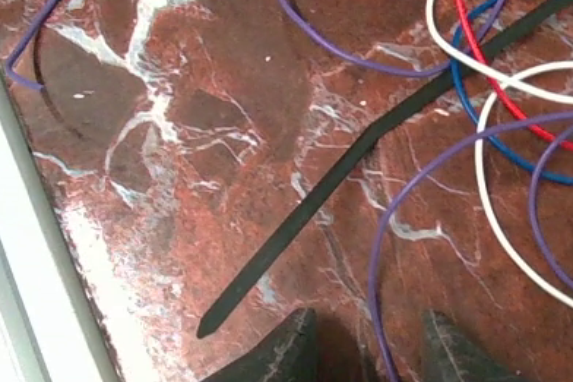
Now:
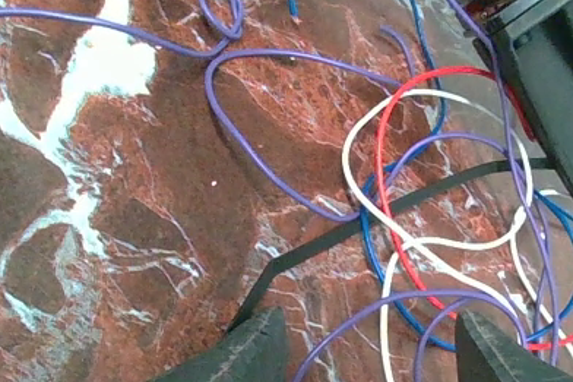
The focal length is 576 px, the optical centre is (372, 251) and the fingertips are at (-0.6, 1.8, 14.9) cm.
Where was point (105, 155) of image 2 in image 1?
[174, 58]
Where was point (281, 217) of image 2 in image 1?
[335, 75]
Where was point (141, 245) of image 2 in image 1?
[206, 127]
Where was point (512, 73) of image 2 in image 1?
out of view
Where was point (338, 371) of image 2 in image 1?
[399, 214]
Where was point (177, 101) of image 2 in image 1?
out of view
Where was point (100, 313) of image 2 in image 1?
[177, 187]
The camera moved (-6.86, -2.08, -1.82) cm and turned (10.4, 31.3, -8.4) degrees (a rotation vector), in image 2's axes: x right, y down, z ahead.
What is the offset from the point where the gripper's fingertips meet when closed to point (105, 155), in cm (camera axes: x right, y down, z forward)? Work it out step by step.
Match in image 1: (174, 58)
Lens distortion: small
With the camera's turn undone = (174, 58) rotated by (-10.4, -31.3, 8.4) degrees = (-244, 49)
Disparity in x = -244 - 105 = -349 px
Pixels from centre = -244 - 372 = -616 px
Depth = (focal length · move right - pixels from centre · move ahead) / disparity = (576 · (-6.86) - (-616) · (-1.82)) / (-349) = (-3951.36 - 1121.12) / (-349) = -5072.48 / (-349) = 14.5 cm
Right of the camera = (x - centre x) · depth / focal length = (105 - 372) · 14.5 / 576 = -6.7 cm
Down from the camera = (y - centre y) · depth / focal length = (155 - 251) · 14.5 / 576 = -2.4 cm
Offset = (right, down, depth) - fingertips = (-6.7, -2.4, 14.5) - (-0.6, 1.8, 14.9) = (-6.1, -4.2, -0.4) cm
Between the fingers? no
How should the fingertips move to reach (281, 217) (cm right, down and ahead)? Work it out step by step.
Match in image 1: (335, 75)
Lens distortion: small
With the camera's turn undone = (335, 75) rotated by (-10.4, -31.3, 8.4) degrees = (5, 134)
Disparity in x = 5 - 281 = -276 px
Pixels from centre = 5 - 372 = -367 px
Depth = (focal length · move right - pixels from centre · move ahead) / disparity = (576 · (-6.86) - (-367) · (-1.82)) / (-276) = (-3951.36 - 667.94) / (-276) = -4619.3 / (-276) = 16.7 cm
Right of the camera = (x - centre x) · depth / focal length = (281 - 372) · 16.7 / 576 = -2.6 cm
Down from the camera = (y - centre y) · depth / focal length = (217 - 251) · 16.7 / 576 = -1.0 cm
Offset = (right, down, depth) - fingertips = (-2.6, -1.0, 16.7) - (-0.6, 1.8, 14.9) = (-2.0, -2.8, 1.8) cm
Between the fingers? no
